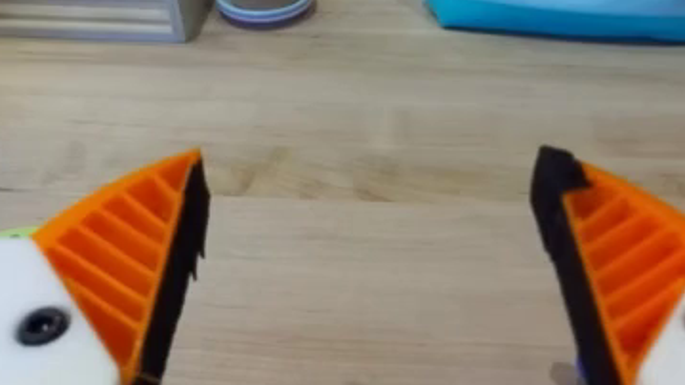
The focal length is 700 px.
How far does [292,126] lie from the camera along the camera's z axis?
0.453 meters

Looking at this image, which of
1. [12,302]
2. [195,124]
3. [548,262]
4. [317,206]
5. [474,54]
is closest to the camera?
[12,302]

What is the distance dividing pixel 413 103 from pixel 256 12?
0.153 metres

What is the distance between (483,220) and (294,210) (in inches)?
4.18

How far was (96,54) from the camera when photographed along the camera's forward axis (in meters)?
0.520

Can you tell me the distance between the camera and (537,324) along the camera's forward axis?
13.39 inches

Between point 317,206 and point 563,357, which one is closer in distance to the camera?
point 563,357

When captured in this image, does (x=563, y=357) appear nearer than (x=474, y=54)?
Yes

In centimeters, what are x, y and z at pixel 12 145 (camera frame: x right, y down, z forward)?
(-20.8, -3.0, 44.5)

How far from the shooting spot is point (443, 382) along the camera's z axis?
12.59 inches

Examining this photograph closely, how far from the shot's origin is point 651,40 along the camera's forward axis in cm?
51.9

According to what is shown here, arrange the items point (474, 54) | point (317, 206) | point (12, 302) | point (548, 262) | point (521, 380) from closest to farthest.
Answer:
point (12, 302)
point (521, 380)
point (548, 262)
point (317, 206)
point (474, 54)

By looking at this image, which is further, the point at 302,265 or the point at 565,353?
the point at 302,265

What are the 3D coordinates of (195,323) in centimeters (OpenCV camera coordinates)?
(-7.1, 6.3, 34.6)

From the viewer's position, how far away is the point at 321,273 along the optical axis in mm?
365

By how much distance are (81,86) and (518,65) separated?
0.311 meters

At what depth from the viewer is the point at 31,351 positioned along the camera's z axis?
11.8 centimetres

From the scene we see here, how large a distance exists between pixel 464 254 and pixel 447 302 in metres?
0.033

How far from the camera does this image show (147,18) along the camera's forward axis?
0.528 m

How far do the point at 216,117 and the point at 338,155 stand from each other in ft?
0.296

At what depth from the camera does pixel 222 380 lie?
32.4 centimetres

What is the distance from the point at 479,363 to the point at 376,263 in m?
0.075

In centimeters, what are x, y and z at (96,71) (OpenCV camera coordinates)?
(-17.8, -8.8, 50.3)
